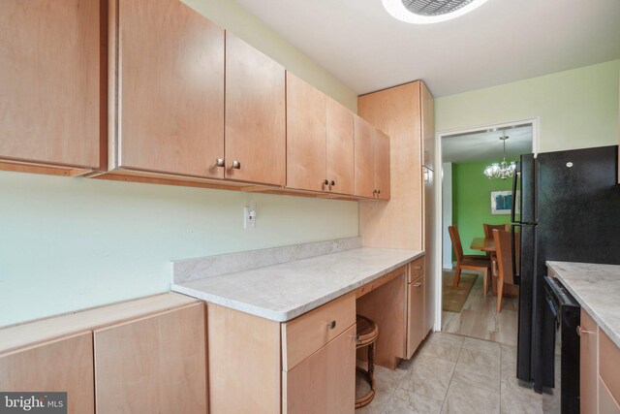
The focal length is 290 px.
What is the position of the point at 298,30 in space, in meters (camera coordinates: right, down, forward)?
(-0.07, -1.16, 1.89)

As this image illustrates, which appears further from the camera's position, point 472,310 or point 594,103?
point 472,310

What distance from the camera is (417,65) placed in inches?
90.5

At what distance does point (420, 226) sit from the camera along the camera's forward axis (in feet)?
8.31

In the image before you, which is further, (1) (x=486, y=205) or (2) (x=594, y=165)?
(1) (x=486, y=205)

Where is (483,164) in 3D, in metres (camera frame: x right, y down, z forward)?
(3.76, -0.92, 6.22)

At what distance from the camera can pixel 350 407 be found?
1.36m

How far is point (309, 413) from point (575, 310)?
1187 millimetres

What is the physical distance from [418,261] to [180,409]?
1.94 metres

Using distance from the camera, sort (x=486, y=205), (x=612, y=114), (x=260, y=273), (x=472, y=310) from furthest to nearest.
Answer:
(x=486, y=205)
(x=472, y=310)
(x=612, y=114)
(x=260, y=273)

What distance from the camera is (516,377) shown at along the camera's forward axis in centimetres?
200

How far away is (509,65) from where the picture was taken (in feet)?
7.51

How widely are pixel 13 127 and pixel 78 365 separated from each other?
0.71m

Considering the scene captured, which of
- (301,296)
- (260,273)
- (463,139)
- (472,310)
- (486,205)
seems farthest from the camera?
(486,205)

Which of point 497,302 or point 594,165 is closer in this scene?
point 594,165

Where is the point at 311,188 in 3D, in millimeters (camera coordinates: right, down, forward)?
(9, -110, 1714)

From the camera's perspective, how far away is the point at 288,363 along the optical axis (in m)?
0.99

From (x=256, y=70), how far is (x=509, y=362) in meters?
2.73

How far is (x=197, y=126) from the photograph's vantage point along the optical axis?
1115 millimetres

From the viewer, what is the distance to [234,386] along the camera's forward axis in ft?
3.66

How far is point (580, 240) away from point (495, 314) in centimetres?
180

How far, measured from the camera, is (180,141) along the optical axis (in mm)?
1063

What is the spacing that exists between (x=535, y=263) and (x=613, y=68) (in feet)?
5.60
